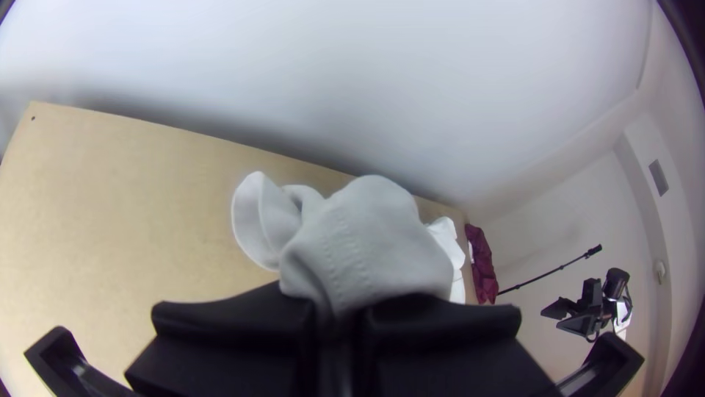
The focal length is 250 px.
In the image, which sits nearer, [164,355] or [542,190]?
[164,355]

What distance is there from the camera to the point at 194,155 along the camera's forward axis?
0.266 metres

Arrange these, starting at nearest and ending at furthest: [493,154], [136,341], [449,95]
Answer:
[136,341] < [449,95] < [493,154]

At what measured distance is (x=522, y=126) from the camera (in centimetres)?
61.7

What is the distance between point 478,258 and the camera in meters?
0.720

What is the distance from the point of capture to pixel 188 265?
0.210 meters

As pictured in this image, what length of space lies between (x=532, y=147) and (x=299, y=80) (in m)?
0.928

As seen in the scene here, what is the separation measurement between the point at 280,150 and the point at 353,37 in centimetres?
28.0

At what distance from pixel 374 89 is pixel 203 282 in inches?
16.06

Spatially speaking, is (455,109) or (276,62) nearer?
(276,62)

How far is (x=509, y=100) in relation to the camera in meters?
0.498

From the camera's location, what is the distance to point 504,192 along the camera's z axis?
46.77 inches

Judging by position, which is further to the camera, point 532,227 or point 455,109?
point 532,227

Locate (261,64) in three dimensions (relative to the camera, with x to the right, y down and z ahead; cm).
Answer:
(-11.1, -21.0, 33.0)

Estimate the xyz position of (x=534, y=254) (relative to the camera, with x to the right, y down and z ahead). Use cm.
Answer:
(155.7, 39.5, 149.9)

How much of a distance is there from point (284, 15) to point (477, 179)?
37.13 inches

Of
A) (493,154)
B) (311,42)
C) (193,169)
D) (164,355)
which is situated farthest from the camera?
(493,154)

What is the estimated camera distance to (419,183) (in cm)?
83.6

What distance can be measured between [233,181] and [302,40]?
0.733ft

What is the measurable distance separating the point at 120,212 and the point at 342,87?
0.379 meters

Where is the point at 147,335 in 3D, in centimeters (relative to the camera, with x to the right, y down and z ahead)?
(-16.1, 11.4, 15.2)

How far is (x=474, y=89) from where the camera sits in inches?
17.88

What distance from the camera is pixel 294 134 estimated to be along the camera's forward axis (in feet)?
1.605
